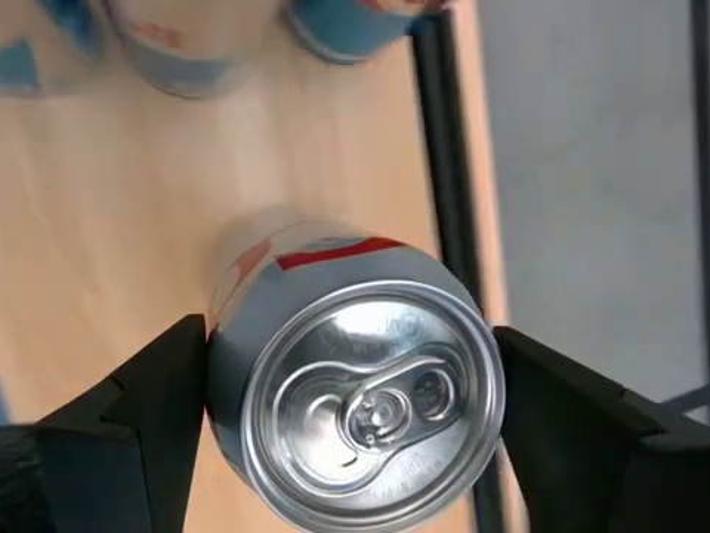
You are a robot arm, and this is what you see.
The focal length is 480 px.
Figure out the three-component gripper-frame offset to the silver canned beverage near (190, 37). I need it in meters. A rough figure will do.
left 0.04, then up 0.07, then forward 0.03
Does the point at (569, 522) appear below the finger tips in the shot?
yes
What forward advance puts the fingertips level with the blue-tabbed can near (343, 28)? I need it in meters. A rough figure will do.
0.08
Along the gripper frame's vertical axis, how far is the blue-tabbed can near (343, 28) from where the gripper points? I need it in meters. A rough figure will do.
up 0.07
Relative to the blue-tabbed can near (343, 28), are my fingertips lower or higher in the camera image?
lower
